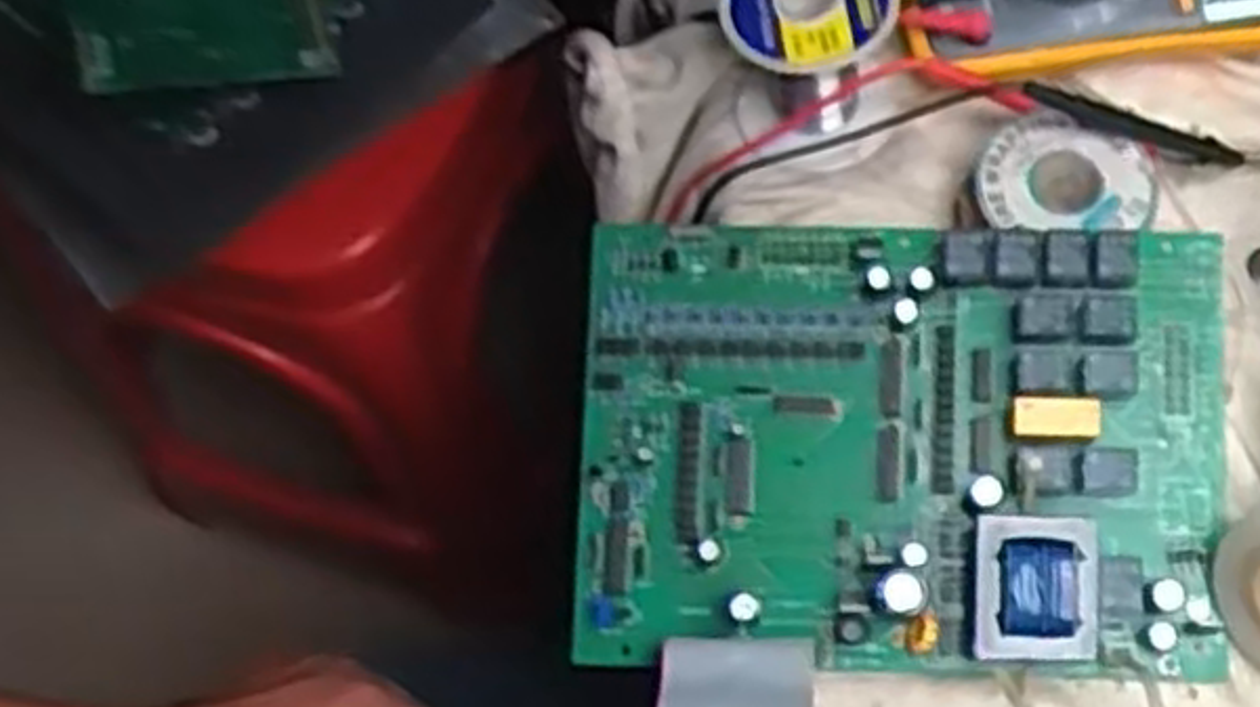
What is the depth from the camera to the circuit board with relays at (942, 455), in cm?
49.6
